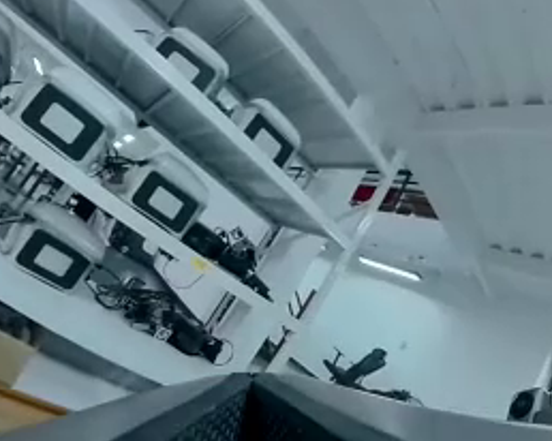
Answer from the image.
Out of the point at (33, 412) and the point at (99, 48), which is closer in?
point at (33, 412)

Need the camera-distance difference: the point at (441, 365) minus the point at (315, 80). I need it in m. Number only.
3.00

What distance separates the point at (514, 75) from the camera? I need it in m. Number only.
1.72

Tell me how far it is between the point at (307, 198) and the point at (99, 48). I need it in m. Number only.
0.99

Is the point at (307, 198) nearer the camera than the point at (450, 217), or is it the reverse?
point at (307, 198)

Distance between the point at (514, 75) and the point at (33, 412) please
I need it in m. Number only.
2.60

